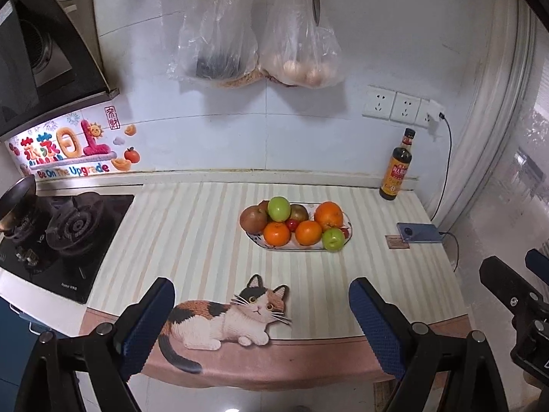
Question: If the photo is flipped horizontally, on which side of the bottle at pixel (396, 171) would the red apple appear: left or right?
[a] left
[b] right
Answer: b

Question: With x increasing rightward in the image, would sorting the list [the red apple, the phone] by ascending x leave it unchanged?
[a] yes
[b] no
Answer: a

